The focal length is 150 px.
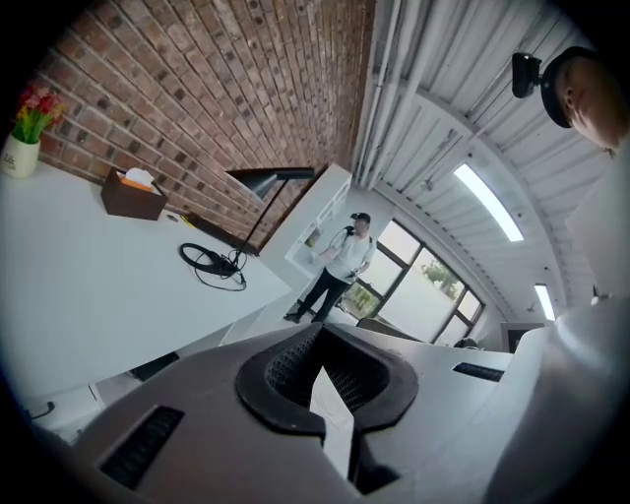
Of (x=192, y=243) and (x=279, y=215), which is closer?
(x=192, y=243)

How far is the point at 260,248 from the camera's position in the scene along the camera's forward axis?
1588mm

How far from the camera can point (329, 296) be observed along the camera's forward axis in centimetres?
181.0

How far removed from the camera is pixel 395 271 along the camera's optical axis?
9.260 ft

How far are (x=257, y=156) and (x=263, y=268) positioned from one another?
676mm

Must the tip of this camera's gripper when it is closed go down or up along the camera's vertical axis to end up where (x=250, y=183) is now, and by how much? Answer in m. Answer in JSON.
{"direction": "up", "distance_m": 0.262}

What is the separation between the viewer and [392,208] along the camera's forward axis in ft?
8.66

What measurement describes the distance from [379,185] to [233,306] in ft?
9.82

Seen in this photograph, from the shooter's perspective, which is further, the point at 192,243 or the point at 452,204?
the point at 452,204

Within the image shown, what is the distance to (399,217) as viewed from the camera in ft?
9.04

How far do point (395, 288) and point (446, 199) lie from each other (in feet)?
6.18

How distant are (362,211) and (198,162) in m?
2.56

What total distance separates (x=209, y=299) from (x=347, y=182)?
5.440 ft

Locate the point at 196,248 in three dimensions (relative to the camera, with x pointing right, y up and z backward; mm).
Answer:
(-458, 15, -464)

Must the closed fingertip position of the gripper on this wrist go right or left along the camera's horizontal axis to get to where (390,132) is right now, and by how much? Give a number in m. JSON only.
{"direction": "right", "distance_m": 0.767}

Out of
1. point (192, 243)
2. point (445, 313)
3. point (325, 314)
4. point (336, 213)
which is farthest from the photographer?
point (445, 313)

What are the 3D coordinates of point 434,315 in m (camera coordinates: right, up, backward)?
(2.537, -1.389, -2.637)

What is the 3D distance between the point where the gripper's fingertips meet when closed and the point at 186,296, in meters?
0.37

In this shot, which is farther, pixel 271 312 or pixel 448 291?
pixel 448 291

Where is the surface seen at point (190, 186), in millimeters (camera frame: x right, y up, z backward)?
(-604, 311, -536)

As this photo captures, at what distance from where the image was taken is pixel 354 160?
2186 millimetres

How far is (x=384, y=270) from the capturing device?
284.3 centimetres

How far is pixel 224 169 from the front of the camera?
0.65 metres

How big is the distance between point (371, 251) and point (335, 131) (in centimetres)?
140.9

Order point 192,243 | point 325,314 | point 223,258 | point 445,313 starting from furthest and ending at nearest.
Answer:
1. point 445,313
2. point 325,314
3. point 223,258
4. point 192,243

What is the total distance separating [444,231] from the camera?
2.43m

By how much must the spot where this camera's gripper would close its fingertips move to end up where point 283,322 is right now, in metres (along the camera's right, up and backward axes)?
(-0.463, -0.859, -1.691)
